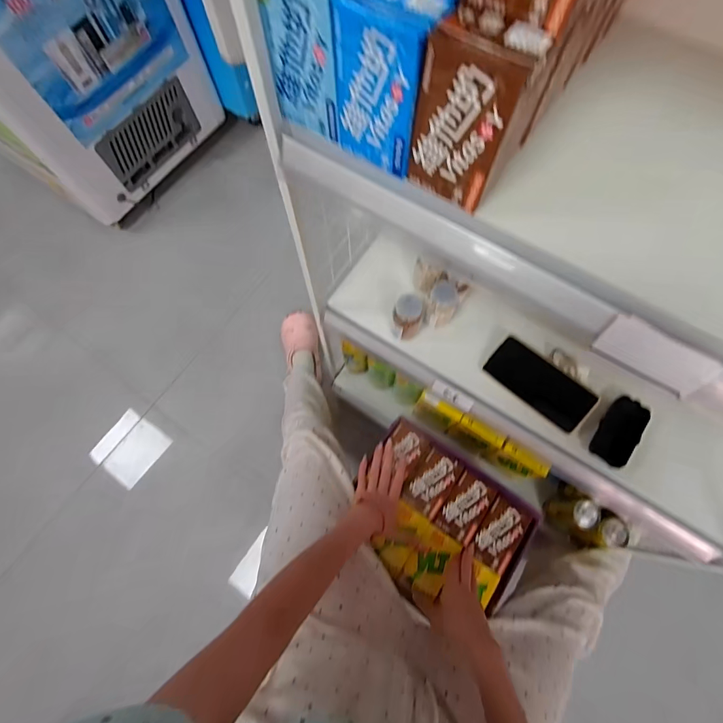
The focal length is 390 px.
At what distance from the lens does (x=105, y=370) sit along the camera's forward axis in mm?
1549

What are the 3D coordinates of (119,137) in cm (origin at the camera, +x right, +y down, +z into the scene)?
(-71.3, -65.9, 114.4)

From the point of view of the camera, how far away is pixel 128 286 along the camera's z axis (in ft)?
4.781

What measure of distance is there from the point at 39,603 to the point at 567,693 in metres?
1.325

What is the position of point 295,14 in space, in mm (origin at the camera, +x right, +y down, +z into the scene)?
(-44, -233, 261)

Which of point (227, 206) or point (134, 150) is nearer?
point (134, 150)

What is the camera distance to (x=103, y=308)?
144.2cm

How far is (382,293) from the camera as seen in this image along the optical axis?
26.69 inches

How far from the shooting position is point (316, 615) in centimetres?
50.0

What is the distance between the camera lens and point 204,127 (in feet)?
4.428

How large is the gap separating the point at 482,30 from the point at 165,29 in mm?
1282

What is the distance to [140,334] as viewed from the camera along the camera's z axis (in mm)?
1568

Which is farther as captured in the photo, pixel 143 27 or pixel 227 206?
pixel 227 206

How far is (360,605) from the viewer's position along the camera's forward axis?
21.18 inches

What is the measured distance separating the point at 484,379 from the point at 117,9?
127.0cm

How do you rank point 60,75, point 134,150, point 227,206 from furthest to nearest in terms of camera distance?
point 227,206, point 134,150, point 60,75

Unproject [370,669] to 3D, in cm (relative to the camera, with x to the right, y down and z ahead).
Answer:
(1.1, 37.5, 47.4)

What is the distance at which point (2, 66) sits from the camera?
85.9cm

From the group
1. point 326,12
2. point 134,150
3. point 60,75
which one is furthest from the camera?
point 134,150

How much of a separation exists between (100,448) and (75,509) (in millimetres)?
808

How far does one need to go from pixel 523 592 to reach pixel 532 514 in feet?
0.560

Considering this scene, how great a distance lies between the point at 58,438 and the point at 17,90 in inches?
50.36

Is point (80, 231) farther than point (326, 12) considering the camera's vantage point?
Yes
